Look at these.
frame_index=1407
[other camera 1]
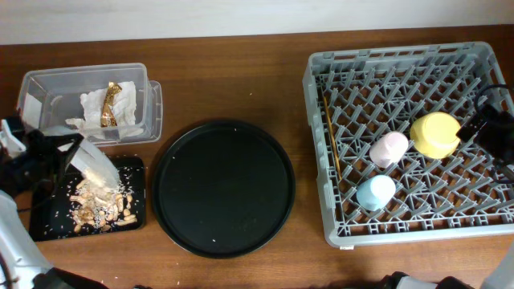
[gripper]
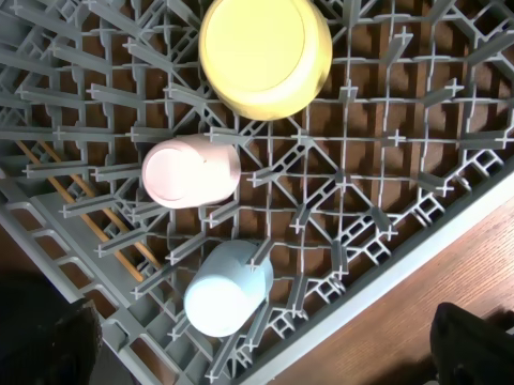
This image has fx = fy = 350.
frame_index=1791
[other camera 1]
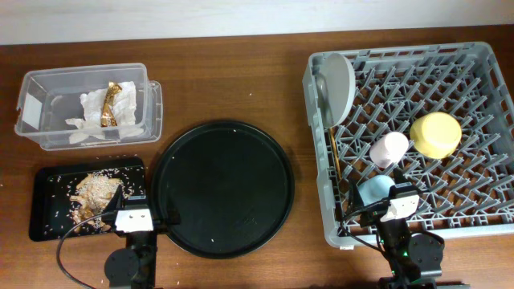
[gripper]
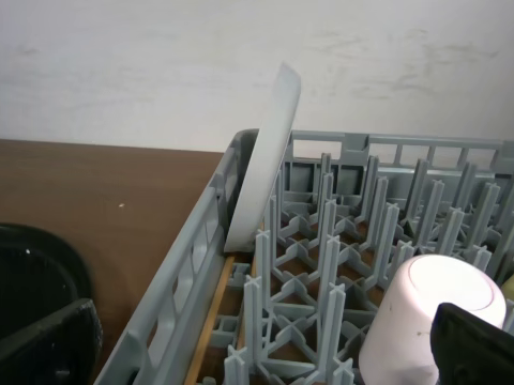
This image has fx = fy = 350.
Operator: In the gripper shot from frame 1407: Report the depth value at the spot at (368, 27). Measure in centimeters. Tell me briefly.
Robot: Roughly 33.8cm from the viewpoint.
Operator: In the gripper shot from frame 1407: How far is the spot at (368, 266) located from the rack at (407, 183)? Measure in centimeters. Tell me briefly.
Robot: Just about 9.5cm.
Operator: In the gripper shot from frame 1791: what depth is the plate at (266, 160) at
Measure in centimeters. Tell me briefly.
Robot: Its depth is about 24.8cm.
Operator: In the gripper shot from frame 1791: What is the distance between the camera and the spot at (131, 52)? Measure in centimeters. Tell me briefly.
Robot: 59.6cm or so.
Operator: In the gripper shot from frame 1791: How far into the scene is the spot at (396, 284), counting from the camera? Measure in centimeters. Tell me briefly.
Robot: I'd estimate 20.0cm.
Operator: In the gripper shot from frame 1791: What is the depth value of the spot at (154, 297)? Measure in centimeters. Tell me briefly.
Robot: The camera is 20.2cm from the spot at (154, 297).
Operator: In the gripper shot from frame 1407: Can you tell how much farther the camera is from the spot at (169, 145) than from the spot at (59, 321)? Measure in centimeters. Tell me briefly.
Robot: I'd say 21.0cm.
